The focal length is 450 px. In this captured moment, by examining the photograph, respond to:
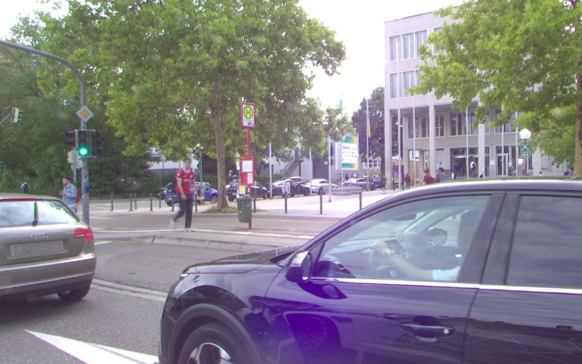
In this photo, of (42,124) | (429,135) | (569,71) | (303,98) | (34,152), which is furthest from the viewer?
(429,135)

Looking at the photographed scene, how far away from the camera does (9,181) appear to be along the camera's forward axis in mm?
40060

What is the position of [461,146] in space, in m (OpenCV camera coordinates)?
(20.47, -4.08, 51.85)

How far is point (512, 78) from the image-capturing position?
29.4 feet

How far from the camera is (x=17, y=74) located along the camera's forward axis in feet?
139

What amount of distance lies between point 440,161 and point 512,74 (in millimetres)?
46763

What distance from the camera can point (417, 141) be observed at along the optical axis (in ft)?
181

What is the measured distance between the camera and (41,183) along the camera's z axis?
40.3 metres

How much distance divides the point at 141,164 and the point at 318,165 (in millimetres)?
33481

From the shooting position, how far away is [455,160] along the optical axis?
5284 cm

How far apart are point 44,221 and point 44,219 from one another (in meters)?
0.02

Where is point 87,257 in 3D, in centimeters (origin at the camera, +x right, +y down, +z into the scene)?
(-251, 90, 589)

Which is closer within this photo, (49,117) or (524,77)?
(524,77)

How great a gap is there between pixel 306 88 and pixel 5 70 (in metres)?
33.1

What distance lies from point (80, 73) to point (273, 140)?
6781 mm

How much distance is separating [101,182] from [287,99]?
29.3 meters

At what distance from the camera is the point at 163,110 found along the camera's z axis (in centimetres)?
2129

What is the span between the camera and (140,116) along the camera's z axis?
20.6 metres

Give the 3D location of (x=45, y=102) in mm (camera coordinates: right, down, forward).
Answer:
(-21242, -6725, 41702)

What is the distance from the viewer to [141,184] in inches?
1719

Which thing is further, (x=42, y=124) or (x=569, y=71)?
(x=42, y=124)

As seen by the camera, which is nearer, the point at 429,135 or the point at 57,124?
the point at 57,124

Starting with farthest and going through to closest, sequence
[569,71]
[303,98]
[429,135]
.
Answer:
[429,135]
[303,98]
[569,71]
